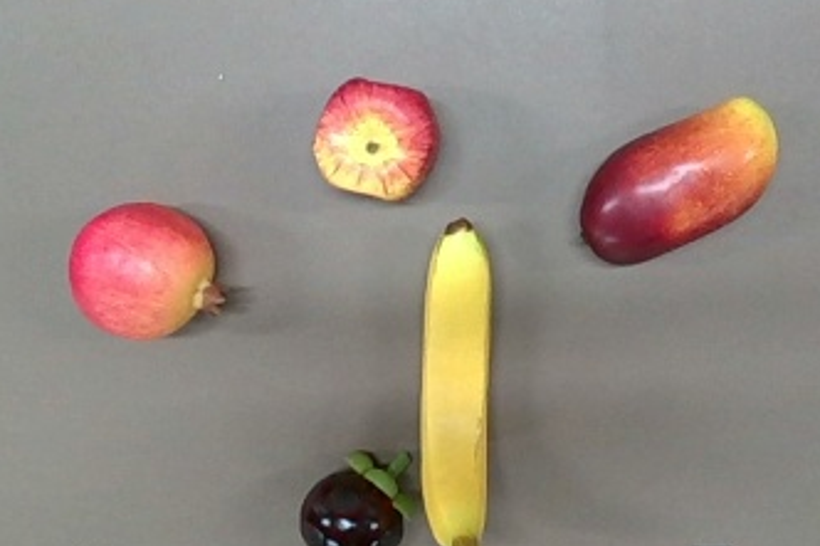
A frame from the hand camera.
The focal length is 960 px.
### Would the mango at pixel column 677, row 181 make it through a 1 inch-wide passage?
No

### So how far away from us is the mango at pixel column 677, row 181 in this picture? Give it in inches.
19.9 inches

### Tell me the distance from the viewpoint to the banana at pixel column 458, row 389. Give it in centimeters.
54.3 centimeters

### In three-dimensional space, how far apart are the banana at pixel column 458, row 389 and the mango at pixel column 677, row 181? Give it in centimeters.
16.9 centimeters

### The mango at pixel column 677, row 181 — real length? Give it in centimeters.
11.7 centimeters

